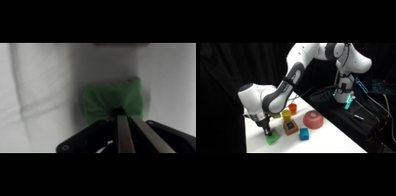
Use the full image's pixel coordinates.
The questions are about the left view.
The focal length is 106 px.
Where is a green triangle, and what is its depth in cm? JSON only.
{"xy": [113, 101], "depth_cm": 15.9}
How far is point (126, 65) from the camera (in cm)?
17.1
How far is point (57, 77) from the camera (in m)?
0.168
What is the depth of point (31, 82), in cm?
16.7
